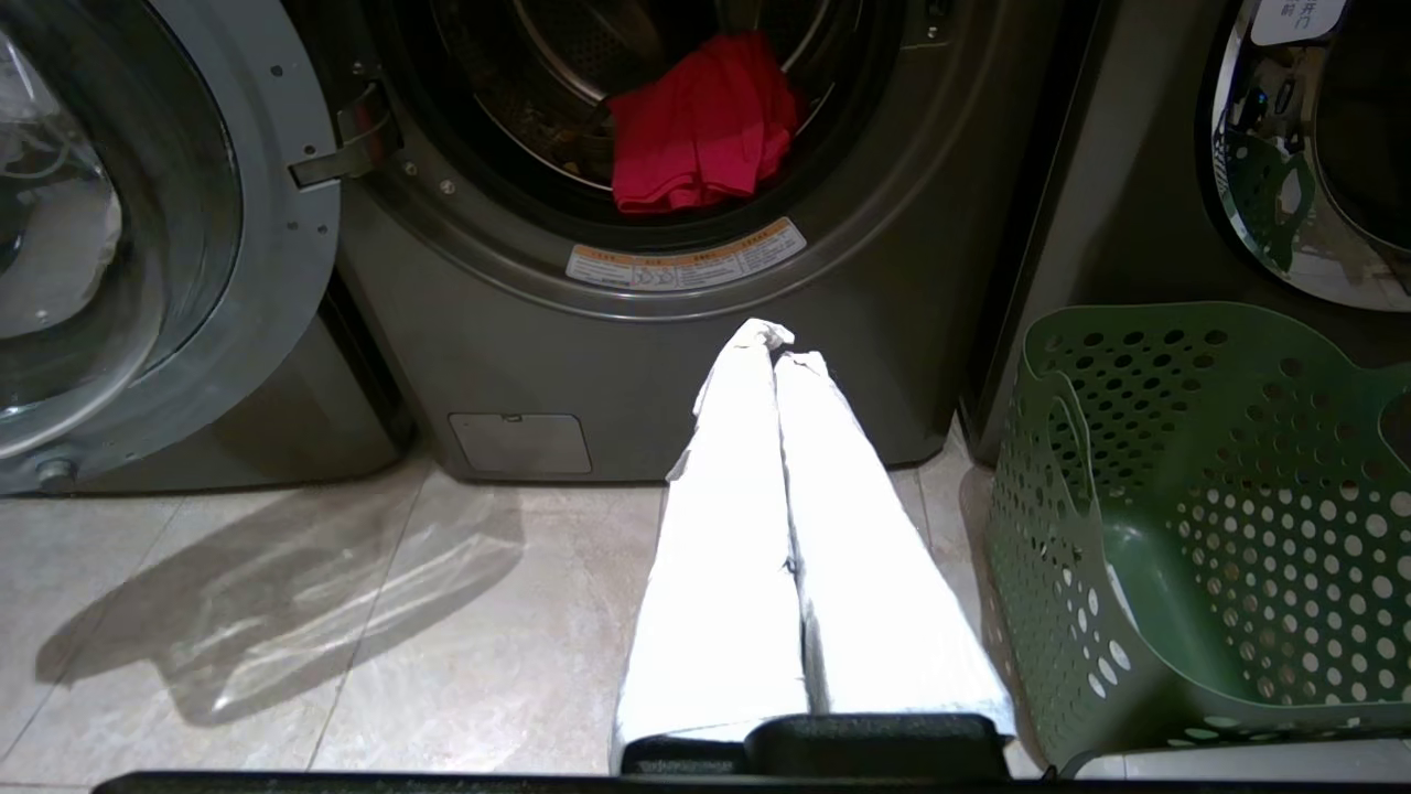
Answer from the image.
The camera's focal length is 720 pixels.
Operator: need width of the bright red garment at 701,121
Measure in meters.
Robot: 0.21 m
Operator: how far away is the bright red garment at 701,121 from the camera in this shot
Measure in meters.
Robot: 0.74 m
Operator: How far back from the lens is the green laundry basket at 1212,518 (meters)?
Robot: 0.77 m
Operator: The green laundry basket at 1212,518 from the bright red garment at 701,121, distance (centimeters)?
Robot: 69 cm
